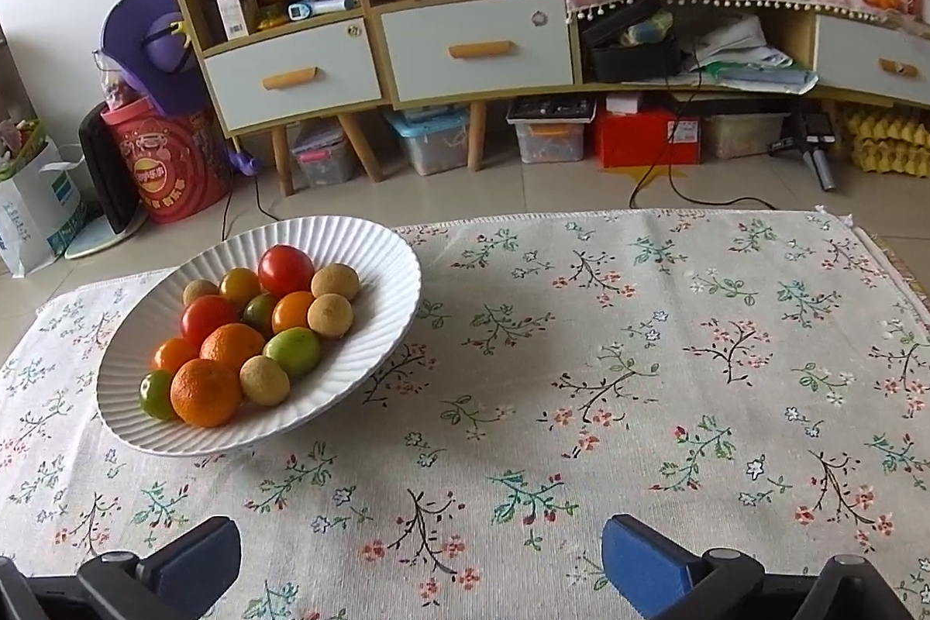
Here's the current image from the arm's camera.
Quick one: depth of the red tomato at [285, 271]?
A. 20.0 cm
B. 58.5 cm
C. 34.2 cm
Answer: C
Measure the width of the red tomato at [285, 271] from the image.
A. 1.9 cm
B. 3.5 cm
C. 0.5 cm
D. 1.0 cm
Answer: B
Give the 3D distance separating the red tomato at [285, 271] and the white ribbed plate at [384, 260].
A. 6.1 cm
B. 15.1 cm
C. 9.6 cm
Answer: A
